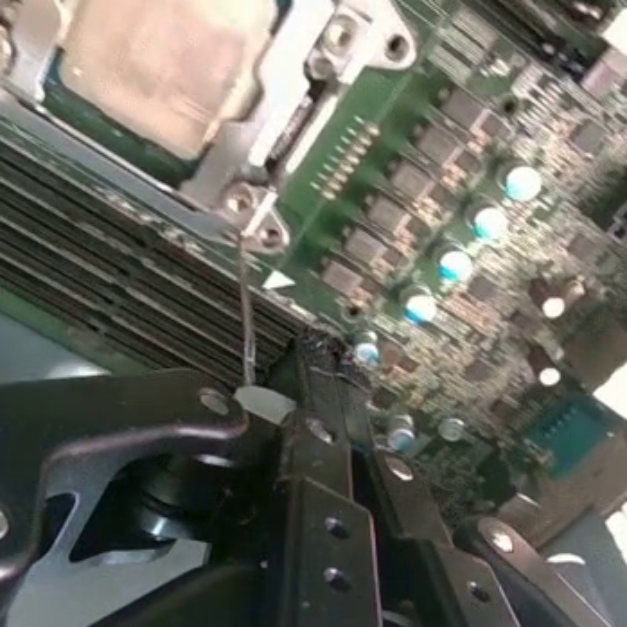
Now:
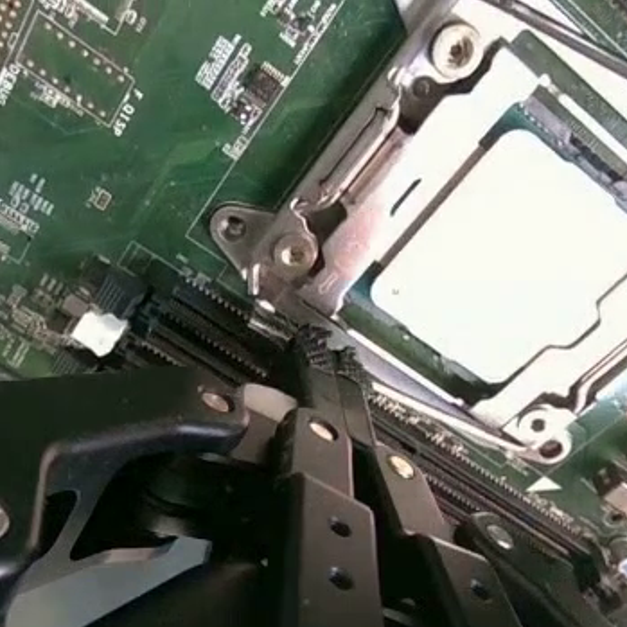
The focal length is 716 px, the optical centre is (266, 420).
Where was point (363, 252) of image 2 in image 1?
[46, 38]
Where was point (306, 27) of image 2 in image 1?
out of view
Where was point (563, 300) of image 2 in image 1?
[223, 70]
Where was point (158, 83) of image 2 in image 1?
out of view
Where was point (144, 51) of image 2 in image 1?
out of view
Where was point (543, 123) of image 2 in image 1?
out of view
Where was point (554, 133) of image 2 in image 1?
out of view
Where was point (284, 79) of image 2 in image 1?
out of view
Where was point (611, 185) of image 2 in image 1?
out of view
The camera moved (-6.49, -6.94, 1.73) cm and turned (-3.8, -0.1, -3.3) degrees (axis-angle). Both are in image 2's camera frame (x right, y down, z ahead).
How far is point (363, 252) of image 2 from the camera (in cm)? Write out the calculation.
Same point in image 1: (46, 38)
Lens distortion: small
Corrected for the turn = (46, 38) rotated by (3.8, 0.1, 3.3) degrees = (63, -38)
Shift in x = 63 - 363 = -300 px
Pixels from centre = 63 - 266 = -203 px
Depth = (focal length * move right - pixels from centre * move ahead) / shift = (716 * (-6.49) - (-203) * 1.73) / (-300) = (-4646.84 - (-351.19)) / (-300) = -4295.65 / (-300) = 14.3 cm
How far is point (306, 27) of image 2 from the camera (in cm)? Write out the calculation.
Same point in image 1: out of view, so can't triangulate
Depth ~ 12.5 cm
